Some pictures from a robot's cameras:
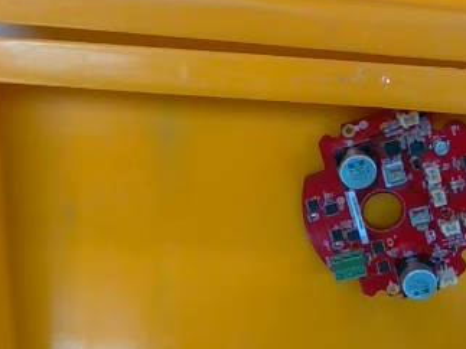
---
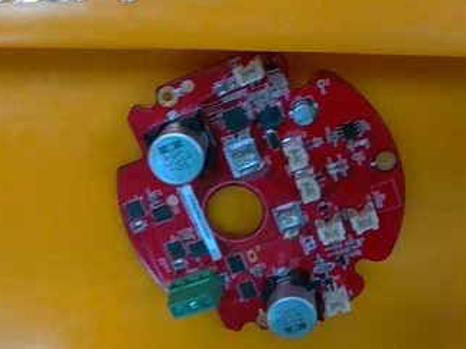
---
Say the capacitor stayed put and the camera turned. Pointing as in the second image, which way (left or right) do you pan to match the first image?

Left.

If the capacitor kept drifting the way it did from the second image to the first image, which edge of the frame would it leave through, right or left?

Right.

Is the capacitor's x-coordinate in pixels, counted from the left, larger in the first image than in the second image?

Yes.

